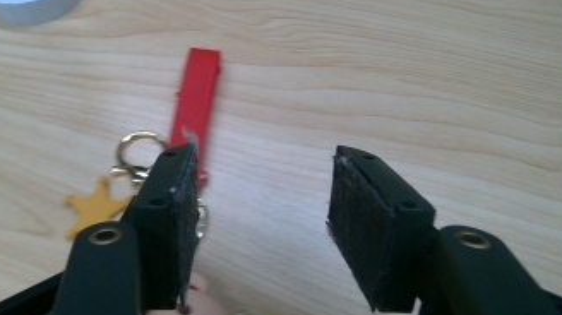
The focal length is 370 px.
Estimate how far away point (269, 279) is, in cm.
14.8
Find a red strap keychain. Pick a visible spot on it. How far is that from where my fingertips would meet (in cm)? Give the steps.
Where the fingertips would meet: pixel (263, 184), depth: about 11.2 cm
Red strap keychain: pixel (197, 106), depth: about 17.8 cm
Forward = object depth - fingertip depth = 17.8 - 11.2 = 6.6 cm
Right of the fingertips: about -2.6 cm
Down from the fingertips: about -3.3 cm
Straight-line distance = sqrt(forward^2 + right^2 + down^2) = sqrt(6.6^2 + (-2.6)^2 + (-3.3)^2) = 7.8 cm
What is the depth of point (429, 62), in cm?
20.8
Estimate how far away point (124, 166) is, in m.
0.172
